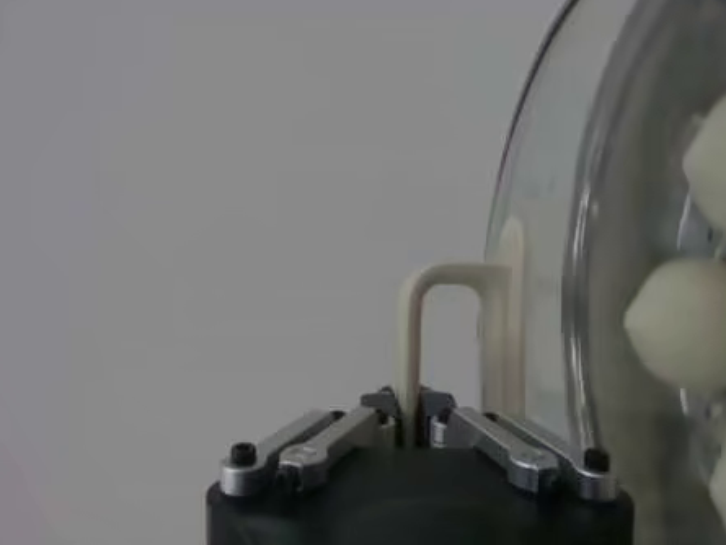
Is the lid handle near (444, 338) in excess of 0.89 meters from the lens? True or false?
false
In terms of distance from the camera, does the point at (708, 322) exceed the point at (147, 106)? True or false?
false
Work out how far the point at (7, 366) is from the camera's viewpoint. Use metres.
The point at (7, 366) sits about 0.553 meters away.
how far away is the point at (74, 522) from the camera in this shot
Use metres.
I'd say 0.552 meters.
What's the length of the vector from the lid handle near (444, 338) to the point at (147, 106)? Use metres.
Straight line: 0.384 meters.
